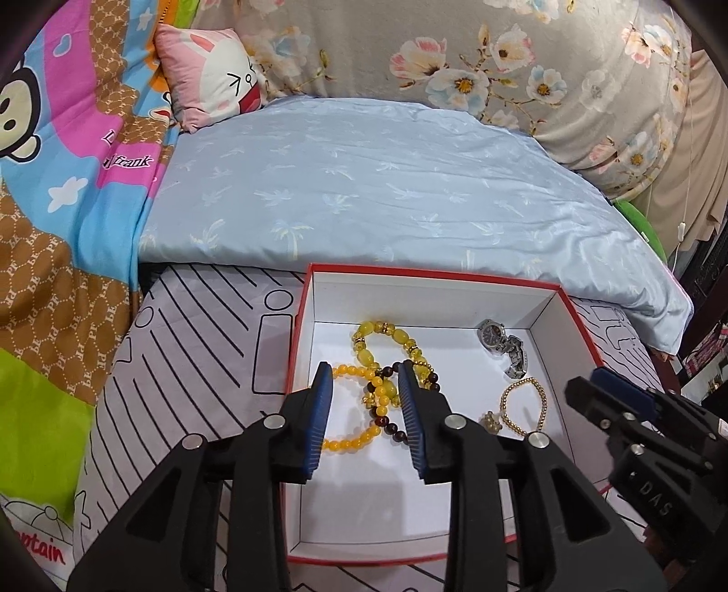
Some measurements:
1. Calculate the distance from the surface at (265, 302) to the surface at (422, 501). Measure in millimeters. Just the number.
208
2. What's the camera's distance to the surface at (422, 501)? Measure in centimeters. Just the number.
14.5
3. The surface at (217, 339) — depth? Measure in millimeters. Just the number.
210
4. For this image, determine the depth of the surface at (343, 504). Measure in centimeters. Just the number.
14.0
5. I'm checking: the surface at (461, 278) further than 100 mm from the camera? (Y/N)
Y
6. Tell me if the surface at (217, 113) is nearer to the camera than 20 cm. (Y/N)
N
